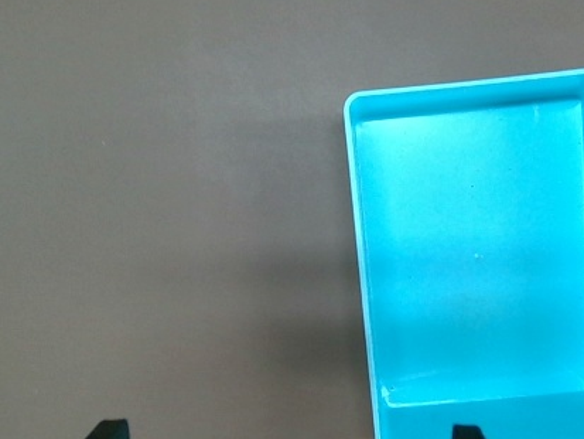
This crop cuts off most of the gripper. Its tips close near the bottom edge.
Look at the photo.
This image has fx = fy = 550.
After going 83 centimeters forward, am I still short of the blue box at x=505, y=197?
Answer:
no
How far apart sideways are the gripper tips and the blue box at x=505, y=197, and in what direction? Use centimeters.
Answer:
18.4 centimeters to the right
